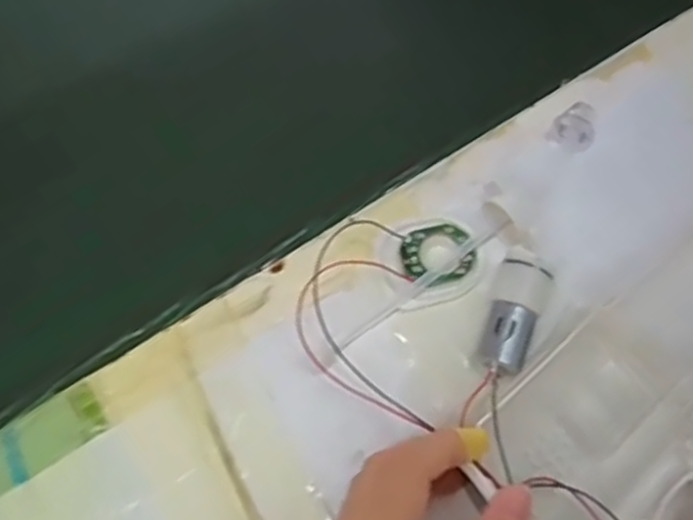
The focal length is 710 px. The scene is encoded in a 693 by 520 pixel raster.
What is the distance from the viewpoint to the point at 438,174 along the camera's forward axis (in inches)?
16.58

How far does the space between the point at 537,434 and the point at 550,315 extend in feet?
0.20

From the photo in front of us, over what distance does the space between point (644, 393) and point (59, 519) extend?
0.28 m

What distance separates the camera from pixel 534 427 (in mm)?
361

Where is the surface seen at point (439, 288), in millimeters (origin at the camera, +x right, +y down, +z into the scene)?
(51, 12, 382)

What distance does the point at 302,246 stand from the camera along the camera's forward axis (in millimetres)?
402

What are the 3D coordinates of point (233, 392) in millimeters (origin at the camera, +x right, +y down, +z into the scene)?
(-53, 60, 375)

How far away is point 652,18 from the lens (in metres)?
0.49

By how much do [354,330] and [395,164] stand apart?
22.0 cm

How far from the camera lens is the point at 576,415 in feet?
1.18

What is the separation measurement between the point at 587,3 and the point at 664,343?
28.5 centimetres

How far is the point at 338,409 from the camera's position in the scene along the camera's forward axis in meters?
0.37

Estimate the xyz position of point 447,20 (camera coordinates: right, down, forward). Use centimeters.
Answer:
(7.9, -18.6, 51.6)

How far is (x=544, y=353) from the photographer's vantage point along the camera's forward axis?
1.224 ft

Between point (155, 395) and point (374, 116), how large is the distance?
0.28 metres

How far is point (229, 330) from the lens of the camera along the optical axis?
15.28 inches

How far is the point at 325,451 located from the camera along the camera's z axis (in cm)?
36.1
